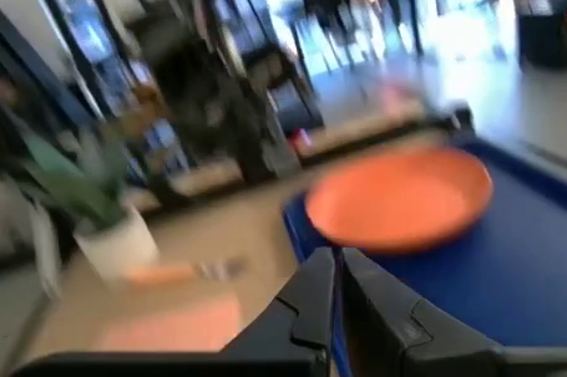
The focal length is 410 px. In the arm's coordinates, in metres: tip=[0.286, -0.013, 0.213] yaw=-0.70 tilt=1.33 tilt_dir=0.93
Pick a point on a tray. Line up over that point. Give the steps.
Tray: at (531, 278)
Where the gripper would land: below the picture
Error right in the picture ≈ 0.142 m
Error up in the picture ≈ 0.172 m
Picture right, in the arm's axes = (cos(yaw), sin(yaw)) = (cos(-0.70), sin(-0.70)) = (0.765, -0.644)
Picture up, in the arm's axes = (-sin(yaw), cos(yaw)) = (0.644, 0.765)
Move = error right * picture right + error up * picture up = 0.142 * (0.765, -0.644) + 0.172 * (0.644, 0.765) = (0.219, 0.040) m
Goal = tip + move = (0.286, -0.013) + (0.219, 0.040) = (0.505, 0.027) m
Distance to move = sqrt(0.219^2 + 0.040^2) = 0.223 m
Lined up before the move (within 0.02 m)? 0.223 >= 0.02, so no
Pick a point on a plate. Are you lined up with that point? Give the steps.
Plate: at (399, 197)
Where the gripper would land: below the picture
Error right in the picture ≈ 0.055 m
Error up in the picture ≈ 0.325 m
Picture right, in the arm's axes = (cos(yaw), sin(yaw)) = (cos(-0.70), sin(-0.70)) = (0.765, -0.644)
Picture up, in the arm's axes = (-sin(yaw), cos(yaw)) = (0.644, 0.765)
Move = error right * picture right + error up * picture up = 0.055 * (0.765, -0.644) + 0.325 * (0.644, 0.765) = (0.251, 0.213) m
Goal = tip + move = (0.286, -0.013) + (0.251, 0.213) = (0.537, 0.200) m
Distance to move = sqrt(0.251^2 + 0.213^2) = 0.329 m
Lined up (within 0.02 m)? 0.329 >= 0.02, so no
